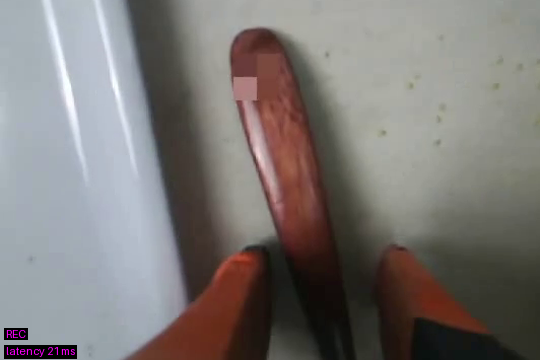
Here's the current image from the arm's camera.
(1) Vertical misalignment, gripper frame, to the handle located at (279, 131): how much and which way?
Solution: Up: 3.8cm.
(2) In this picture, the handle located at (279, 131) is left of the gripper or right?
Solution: Left.
